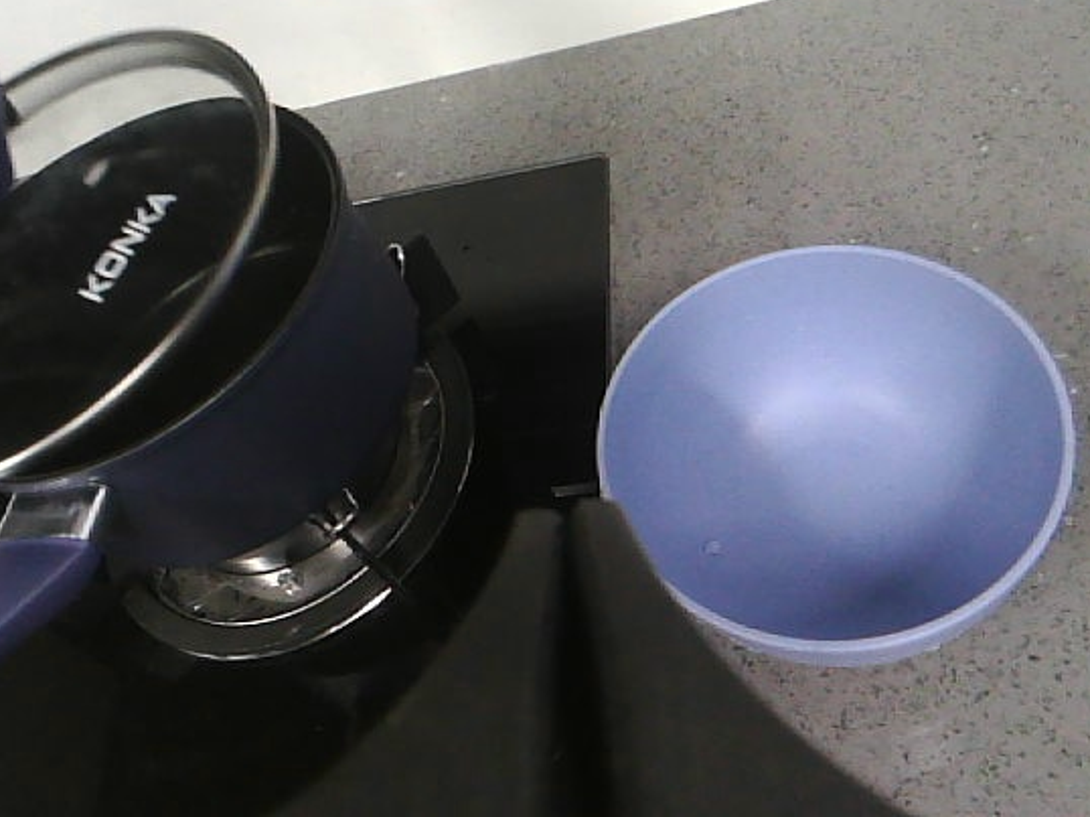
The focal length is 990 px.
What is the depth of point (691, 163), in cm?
51.6
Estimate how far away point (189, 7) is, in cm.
58.2
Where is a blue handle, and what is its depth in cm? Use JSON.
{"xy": [21, 582], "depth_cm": 28.8}
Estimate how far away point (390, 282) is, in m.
0.386
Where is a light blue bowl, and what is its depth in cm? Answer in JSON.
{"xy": [839, 430], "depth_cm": 39.0}
